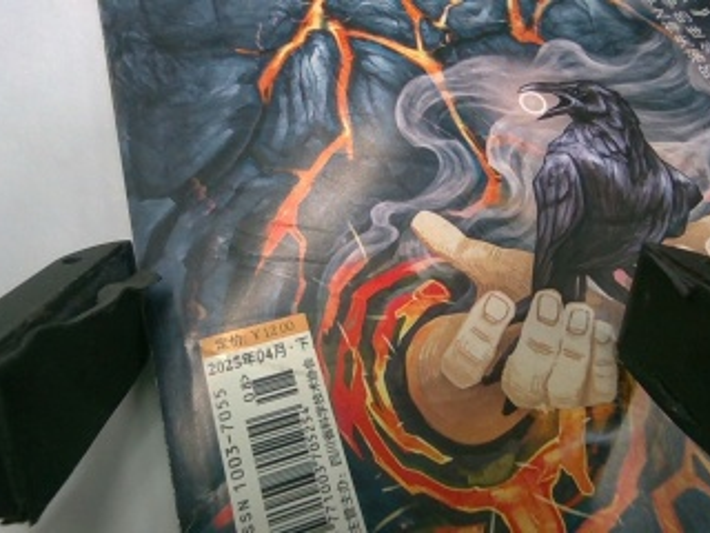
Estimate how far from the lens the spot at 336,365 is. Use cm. 8.9
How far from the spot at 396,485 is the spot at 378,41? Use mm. 108
